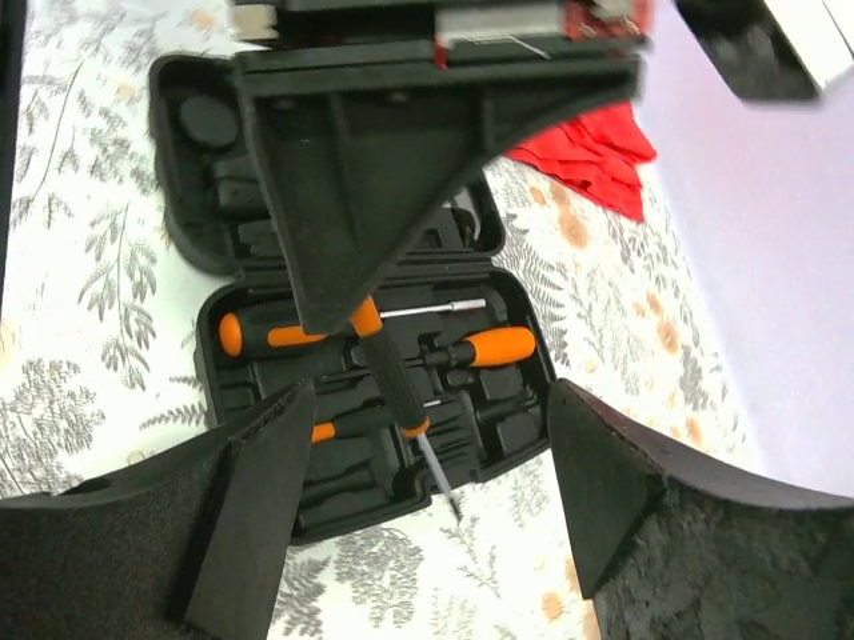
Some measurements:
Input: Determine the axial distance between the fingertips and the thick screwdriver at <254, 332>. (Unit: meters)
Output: ~0.091 meters
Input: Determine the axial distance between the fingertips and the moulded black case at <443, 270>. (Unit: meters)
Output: ~0.191 meters
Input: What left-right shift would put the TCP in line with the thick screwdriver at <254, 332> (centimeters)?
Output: left: 9.2 centimeters
